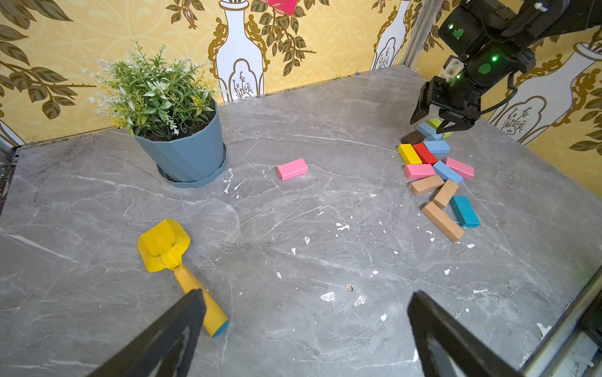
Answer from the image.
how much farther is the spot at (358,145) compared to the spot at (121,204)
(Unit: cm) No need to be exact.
14 cm
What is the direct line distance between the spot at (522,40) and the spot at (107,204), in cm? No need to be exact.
67 cm
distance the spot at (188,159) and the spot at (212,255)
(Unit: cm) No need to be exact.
15 cm
